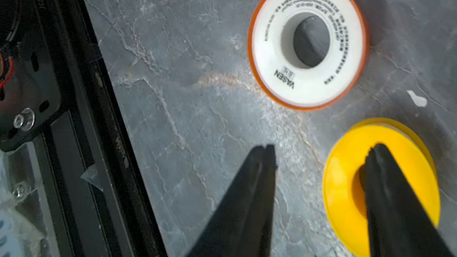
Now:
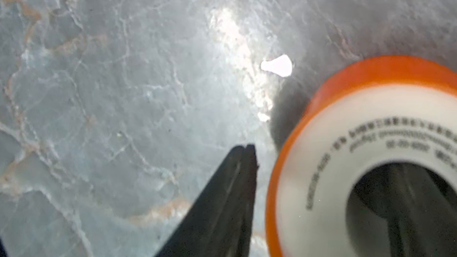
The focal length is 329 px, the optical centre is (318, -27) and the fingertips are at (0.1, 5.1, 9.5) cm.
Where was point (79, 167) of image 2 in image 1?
[164, 62]
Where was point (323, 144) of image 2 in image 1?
[271, 10]
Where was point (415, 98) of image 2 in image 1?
out of view
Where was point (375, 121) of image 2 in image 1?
out of view
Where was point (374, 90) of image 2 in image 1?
out of view
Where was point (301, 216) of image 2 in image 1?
[262, 44]
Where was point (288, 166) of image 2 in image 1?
[257, 21]
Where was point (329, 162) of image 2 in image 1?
[274, 18]
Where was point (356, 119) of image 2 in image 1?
out of view
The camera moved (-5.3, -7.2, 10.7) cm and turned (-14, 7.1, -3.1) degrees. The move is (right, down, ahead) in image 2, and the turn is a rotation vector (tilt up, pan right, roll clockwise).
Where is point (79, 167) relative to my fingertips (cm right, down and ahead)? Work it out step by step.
Match in image 1: (164, 62)
Lens distortion: small
Corrected for the turn = (164, 62) rotated by (14, -7.1, 3.1) degrees = (114, -27)
Shift in y = -27 - 167 = -194 px
Pixels from centre = -27 - (-27) = 0 px
Depth = (focal length * move down - pixels from centre * move ahead) / shift = (329 * (-7.2) - 0 * 10.7) / (-194) = (-2368.8 - 0) / (-194) = -2368.8 / (-194) = 12.2 cm
Right of the camera ≈ -8.9 cm
Down from the camera ≈ 6.7 cm
Offset = (right, down, depth) - fingertips = (-8.9, 6.7, 12.2) - (0.1, 5.1, 9.5) = (-9.0, 1.6, 2.7) cm
Would closing now pinch that exact spot? no
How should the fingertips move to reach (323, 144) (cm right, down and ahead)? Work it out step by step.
Match in image 1: (271, 10)
Lens distortion: small
Corrected for the turn = (271, 10) rotated by (14, -7.1, 3.1) degrees = (228, -75)
Shift in y = -75 - 144 = -219 px
Pixels from centre = -75 - (-27) = -48 px
Depth = (focal length * move down - pixels from centre * move ahead) / shift = (329 * (-7.2) - (-48) * 10.7) / (-219) = (-2368.8 - (-513.6)) / (-219) = -1855.2 / (-219) = 8.5 cm
Right of the camera ≈ 0.2 cm
Down from the camera ≈ 4.1 cm
Offset = (right, down, depth) - fingertips = (0.2, 4.1, 8.5) - (0.1, 5.1, 9.5) = (0.1, -1.0, -1.0) cm
Would closing now pinch that exact spot? maybe
